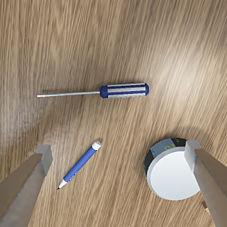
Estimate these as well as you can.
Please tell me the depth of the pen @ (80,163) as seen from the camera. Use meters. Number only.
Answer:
0.290
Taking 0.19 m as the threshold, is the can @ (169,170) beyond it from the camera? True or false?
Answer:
True.
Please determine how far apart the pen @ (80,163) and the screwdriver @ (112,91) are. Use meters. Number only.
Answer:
0.114
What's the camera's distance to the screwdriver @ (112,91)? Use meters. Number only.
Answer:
0.250
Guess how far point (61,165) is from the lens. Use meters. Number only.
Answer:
0.301
